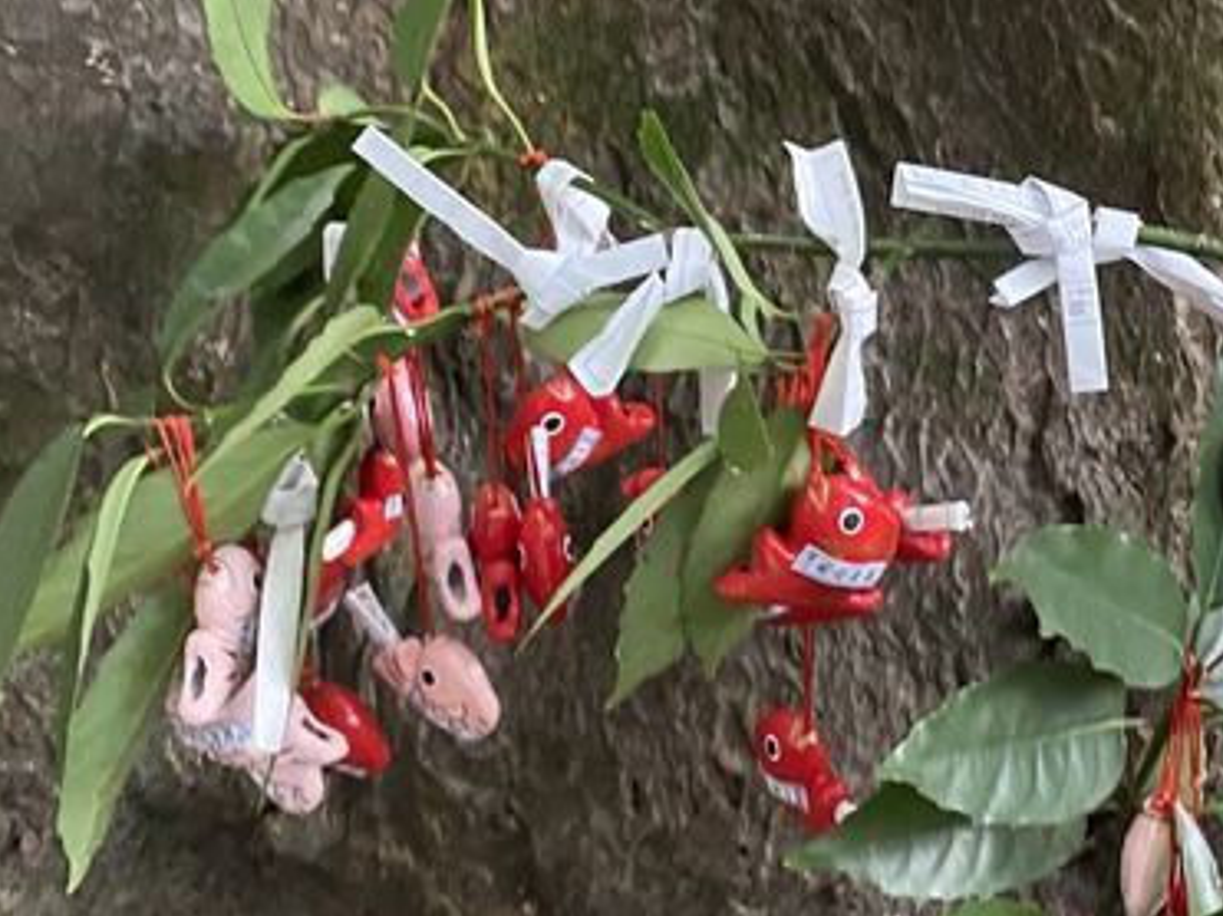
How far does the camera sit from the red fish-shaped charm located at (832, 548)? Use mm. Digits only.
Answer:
901
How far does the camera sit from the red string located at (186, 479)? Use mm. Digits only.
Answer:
863
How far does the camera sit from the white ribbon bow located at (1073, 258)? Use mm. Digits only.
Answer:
922
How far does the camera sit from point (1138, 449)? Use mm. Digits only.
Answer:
1226
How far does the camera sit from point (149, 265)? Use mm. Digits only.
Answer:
1094
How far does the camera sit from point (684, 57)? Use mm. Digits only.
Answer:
1161
